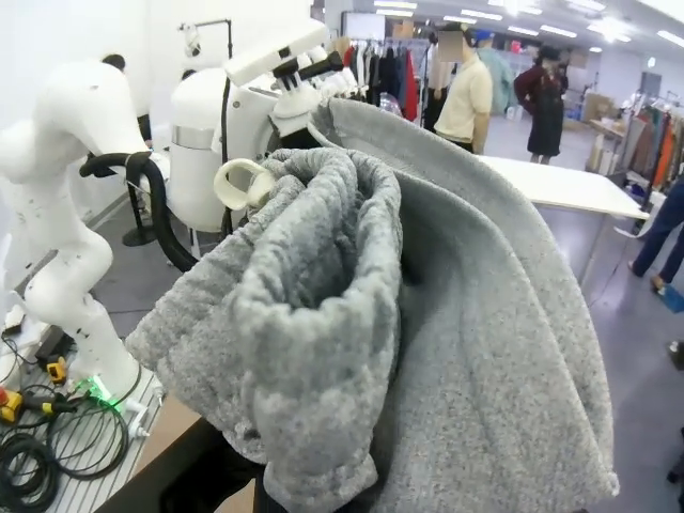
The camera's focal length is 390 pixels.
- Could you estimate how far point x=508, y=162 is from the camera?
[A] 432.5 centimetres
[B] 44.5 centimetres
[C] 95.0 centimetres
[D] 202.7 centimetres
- [D]
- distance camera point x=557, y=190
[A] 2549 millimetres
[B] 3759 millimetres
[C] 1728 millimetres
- [C]
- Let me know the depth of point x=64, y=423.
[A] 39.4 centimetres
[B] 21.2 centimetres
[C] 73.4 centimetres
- [C]
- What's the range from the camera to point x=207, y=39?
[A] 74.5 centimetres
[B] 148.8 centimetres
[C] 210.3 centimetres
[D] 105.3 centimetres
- [C]
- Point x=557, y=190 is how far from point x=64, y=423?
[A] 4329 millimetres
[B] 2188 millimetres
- [B]
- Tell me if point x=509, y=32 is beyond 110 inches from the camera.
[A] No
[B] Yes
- [B]
